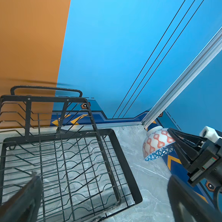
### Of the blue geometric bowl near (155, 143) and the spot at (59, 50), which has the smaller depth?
The blue geometric bowl near (155, 143).

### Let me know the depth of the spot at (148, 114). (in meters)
Maybe 0.839 meters.

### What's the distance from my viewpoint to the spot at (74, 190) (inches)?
17.3 inches, roughly.

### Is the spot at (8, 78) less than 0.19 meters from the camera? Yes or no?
no

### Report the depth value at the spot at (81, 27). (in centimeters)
34.2 centimeters or so.

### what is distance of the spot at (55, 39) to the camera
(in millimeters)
Roughly 338 millimeters from the viewpoint.

